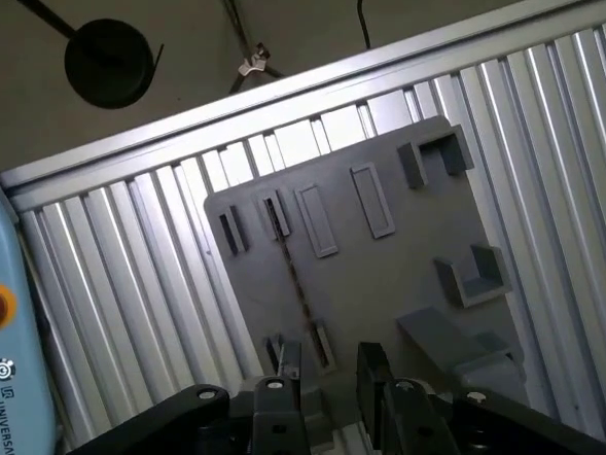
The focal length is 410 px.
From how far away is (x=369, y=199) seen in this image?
0.32 m

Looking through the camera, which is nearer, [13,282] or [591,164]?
[13,282]

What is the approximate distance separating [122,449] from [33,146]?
1279mm

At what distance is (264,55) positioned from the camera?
82.1 cm

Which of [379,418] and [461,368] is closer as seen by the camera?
[379,418]

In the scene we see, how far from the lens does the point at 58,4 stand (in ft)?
3.57

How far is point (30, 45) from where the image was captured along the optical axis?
43.06 inches

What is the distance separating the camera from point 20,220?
0.32m

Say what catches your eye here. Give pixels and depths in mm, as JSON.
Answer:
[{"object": "grey fixture tray", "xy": [399, 278], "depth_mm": 326}, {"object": "ram", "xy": [294, 278], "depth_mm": 322}]

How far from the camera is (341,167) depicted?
0.32 meters

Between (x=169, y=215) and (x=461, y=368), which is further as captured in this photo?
(x=169, y=215)

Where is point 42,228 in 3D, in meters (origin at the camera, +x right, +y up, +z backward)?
(-0.214, 0.000, -0.327)

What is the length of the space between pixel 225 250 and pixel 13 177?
182 millimetres

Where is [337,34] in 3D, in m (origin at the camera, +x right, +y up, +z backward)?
(0.093, 0.516, -1.090)

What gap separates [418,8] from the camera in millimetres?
1093

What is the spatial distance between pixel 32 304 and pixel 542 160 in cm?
42.0

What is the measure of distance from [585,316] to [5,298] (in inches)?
18.06

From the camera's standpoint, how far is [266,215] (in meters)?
0.31
